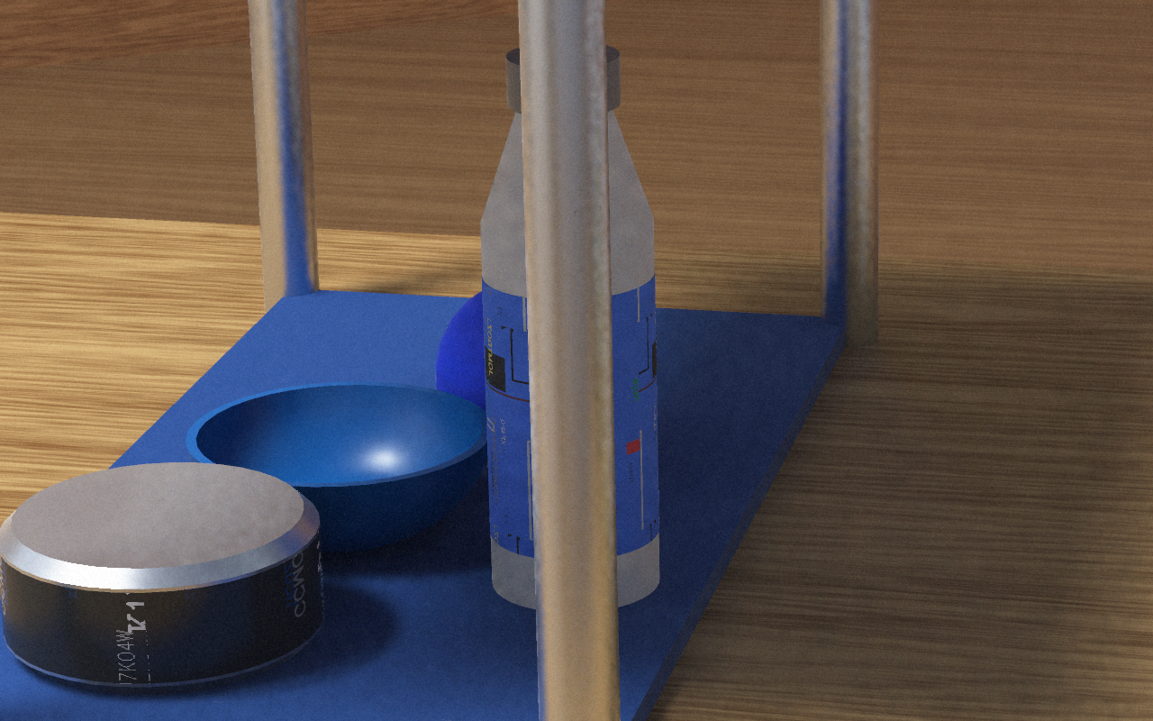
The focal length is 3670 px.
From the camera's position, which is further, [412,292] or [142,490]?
[412,292]

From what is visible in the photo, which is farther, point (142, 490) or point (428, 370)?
point (428, 370)

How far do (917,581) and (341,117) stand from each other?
3117 mm

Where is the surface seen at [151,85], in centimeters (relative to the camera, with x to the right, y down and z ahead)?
(-49.3, -32.0, 425.6)

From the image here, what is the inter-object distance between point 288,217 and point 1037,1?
133.55 inches

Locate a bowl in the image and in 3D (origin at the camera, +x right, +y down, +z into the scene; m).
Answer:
(352, 451), at (-0.066, 0.027, 1.076)

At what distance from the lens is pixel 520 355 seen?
3.172 feet

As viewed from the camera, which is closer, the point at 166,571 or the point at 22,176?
the point at 166,571

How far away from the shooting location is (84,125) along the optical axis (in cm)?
409.1

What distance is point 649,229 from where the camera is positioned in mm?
968

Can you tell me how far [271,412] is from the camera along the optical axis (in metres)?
1.073

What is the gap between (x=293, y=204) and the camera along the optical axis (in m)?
1.245

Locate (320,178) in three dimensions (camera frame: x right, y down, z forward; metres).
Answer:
(-0.270, -0.191, 3.865)

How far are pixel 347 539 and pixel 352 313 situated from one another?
232 mm

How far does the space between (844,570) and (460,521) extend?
0.366ft

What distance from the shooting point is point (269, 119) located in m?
1.235

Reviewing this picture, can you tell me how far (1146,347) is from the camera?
3.957 ft

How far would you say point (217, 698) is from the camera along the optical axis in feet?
3.077
